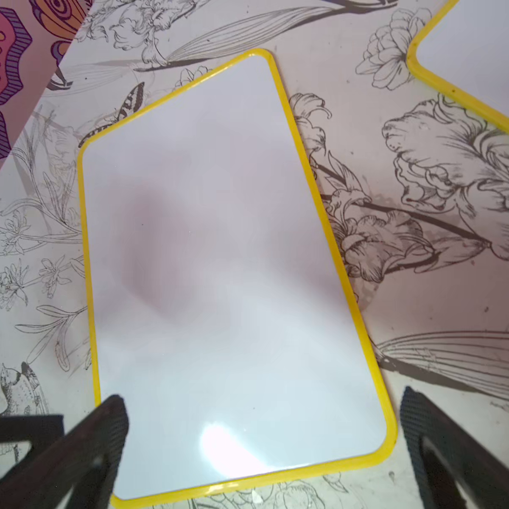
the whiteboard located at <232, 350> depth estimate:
20.6 cm
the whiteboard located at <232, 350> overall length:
30.2 cm
